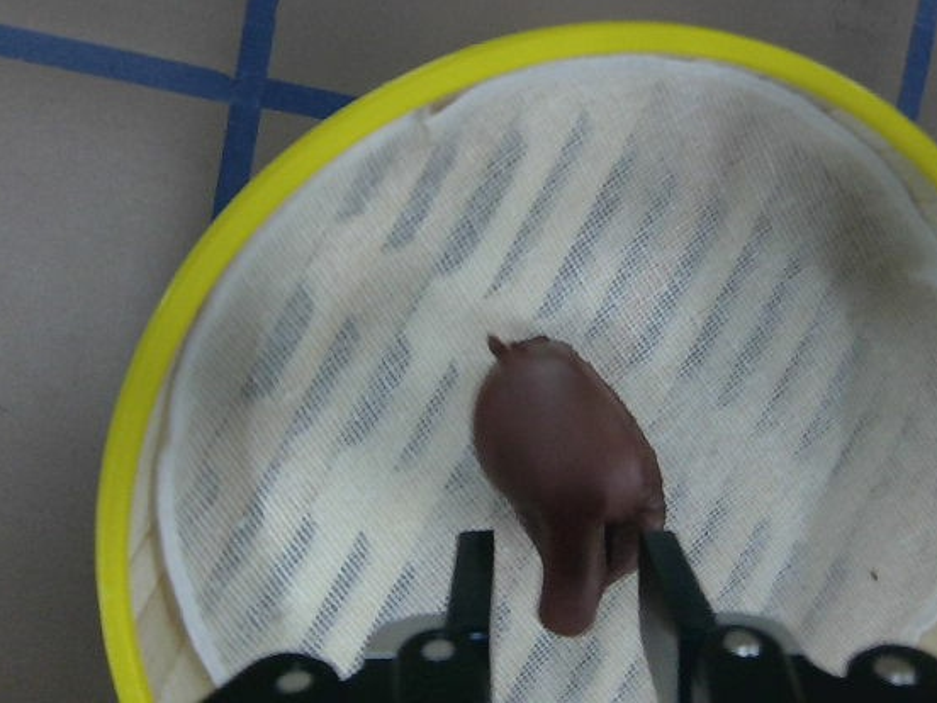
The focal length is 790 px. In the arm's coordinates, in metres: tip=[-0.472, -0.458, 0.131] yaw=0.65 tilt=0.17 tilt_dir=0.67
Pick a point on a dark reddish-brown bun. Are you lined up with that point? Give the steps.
Dark reddish-brown bun: pixel (562, 459)
Where the gripper would land: (552, 555)
Error right in the image ≈ 0.002 m
Error up in the image ≈ 0.022 m
Image right, in the arm's axes = (cos(yaw), sin(yaw)) = (cos(0.65), sin(0.65)) = (0.796, 0.605)
Image up, in the arm's axes = (-sin(yaw), cos(yaw)) = (-0.605, 0.796)
Move = error right × image right + error up × image up = 0.002 × (0.796, 0.605) + 0.022 × (-0.605, 0.796) = (-0.012, 0.019) m
Goal = tip + move = (-0.472, -0.458) + (-0.012, 0.019) = (-0.484, -0.439) m
Distance to move = √((-0.012)² + 0.019²) = 0.022 m
Lined up (within 0.02 m)? 0.022 ≥ 0.02, so no
